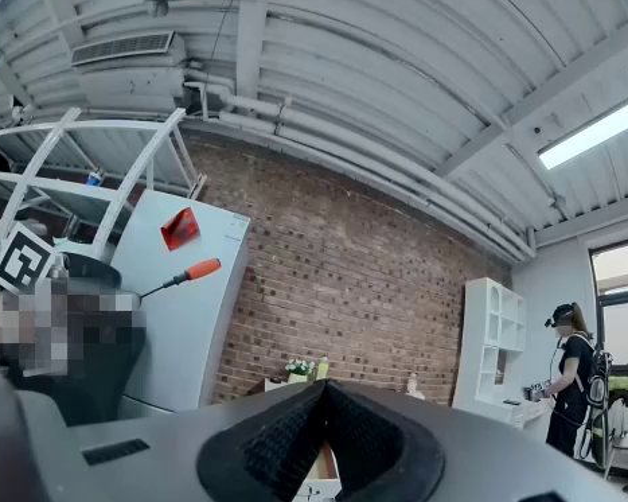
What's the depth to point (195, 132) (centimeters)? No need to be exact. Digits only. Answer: 165
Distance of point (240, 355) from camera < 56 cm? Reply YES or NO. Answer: NO
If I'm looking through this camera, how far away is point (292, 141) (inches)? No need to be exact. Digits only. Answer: 62
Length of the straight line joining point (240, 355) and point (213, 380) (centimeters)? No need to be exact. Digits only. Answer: 28
